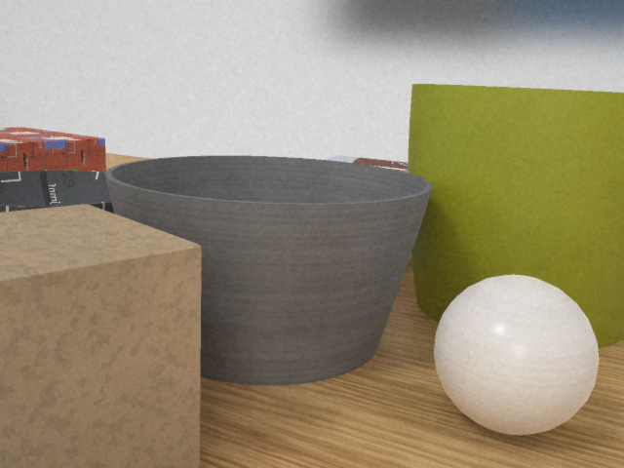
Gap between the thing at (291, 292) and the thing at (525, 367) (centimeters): 3.0 cm
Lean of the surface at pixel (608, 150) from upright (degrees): 2°
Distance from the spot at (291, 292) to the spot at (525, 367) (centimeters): 8.6 cm
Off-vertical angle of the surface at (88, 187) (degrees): 21°
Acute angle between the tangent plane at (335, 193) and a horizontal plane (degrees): 77°
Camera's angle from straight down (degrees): 77°
